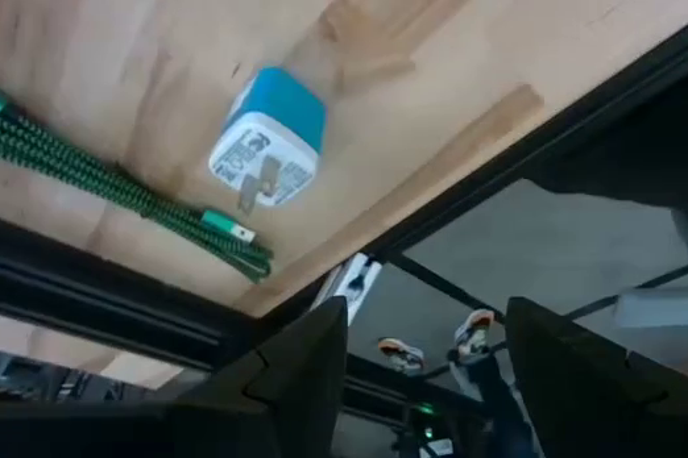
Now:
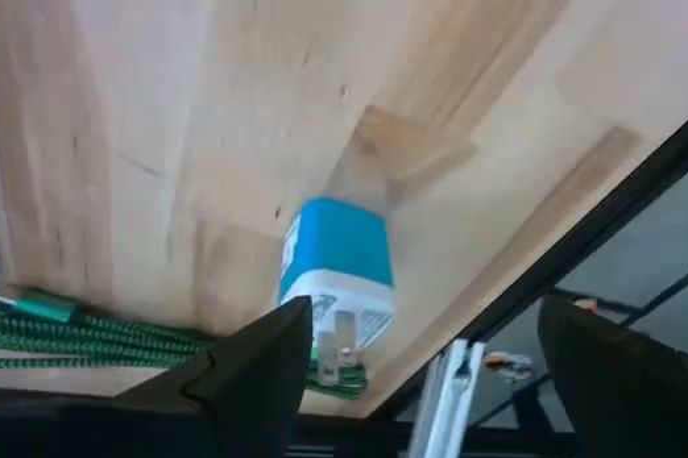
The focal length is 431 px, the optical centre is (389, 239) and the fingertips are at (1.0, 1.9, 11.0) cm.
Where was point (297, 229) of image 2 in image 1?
[250, 86]
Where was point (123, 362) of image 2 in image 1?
[44, 171]
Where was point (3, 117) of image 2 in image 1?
out of view
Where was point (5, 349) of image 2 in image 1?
out of view
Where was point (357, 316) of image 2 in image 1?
[282, 167]
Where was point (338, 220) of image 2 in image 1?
[287, 89]
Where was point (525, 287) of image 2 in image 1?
[425, 217]
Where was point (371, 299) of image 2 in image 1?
[298, 152]
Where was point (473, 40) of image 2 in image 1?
out of view
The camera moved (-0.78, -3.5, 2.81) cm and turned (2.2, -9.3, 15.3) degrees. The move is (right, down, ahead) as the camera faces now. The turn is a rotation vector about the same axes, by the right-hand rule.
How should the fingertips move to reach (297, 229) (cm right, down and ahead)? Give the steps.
Same point in image 1: (250, 86)
Lens distortion: small
With the camera's turn undone = (250, 86) rotated by (-2.2, 9.3, -15.3) degrees = (293, 141)
Disparity in y = 141 − 229 = -88 px
Pixels from centre = 141 − 239 = -98 px
Depth = (focal length × move down − pixels from centre × move ahead) ÷ disparity = (431 × (-3.5) − (-98) × 2.81) ÷ (-88) = (-1508.5 − (-275.38)) ÷ (-88) = -1233.12 ÷ (-88) = 14.0 cm
Right of the camera = (x − centre x) × depth ÷ focal length = (297 − 389) × 14.0 ÷ 431 = -3.0 cm
Down from the camera = (y − centre y) × depth ÷ focal length = (229 − 239) × 14.0 ÷ 431 = -0.3 cm
Offset = (right, down, depth) − fingertips = (-3.0, -0.3, 14.0) − (1.0, 1.9, 11.0) = (-4.0, -2.2, 3.0) cm
Is that point where the fingertips would close? no
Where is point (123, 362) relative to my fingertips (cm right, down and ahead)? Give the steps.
Same point in image 1: (44, 171)
Lens distortion: small
With the camera's turn undone = (44, 171) rotated by (-2.2, 9.3, -15.3) degrees = (143, 269)
Disparity in y = 269 − 362 = -93 px
Pixels from centre = 269 − 239 = 30 px
Depth = (focal length × move down − pixels from centre × move ahead) ÷ disparity = (431 × (-3.5) − 30 × 2.81) ÷ (-93) = (-1508.5 − 84.3) ÷ (-93) = -1592.8 ÷ (-93) = 17.1 cm
Right of the camera ≈ -10.7 cm
Down from the camera ≈ 5.0 cm
Offset = (right, down, depth) − fingertips = (-10.7, 5.0, 17.1) − (1.0, 1.9, 11.0) = (-11.7, 3.1, 6.1) cm
Is that point where the fingertips would close? no
